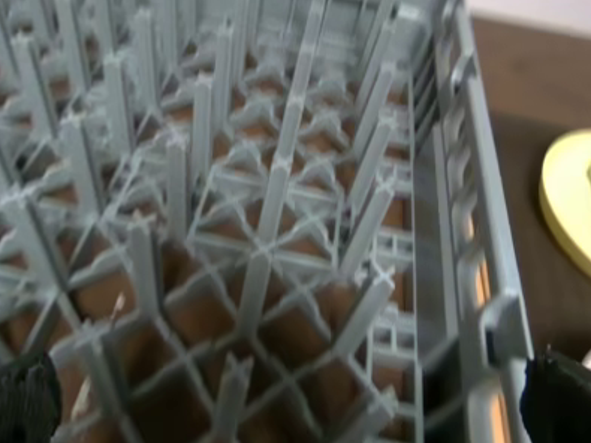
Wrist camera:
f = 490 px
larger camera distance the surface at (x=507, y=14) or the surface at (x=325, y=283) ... the surface at (x=507, y=14)
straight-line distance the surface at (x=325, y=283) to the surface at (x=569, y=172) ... 245 millimeters
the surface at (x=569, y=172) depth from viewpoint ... 400 millimeters
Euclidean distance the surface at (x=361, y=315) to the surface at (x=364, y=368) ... 53 millimeters
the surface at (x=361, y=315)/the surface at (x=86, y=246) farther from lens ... the surface at (x=86, y=246)
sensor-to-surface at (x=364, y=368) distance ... 265 millimeters
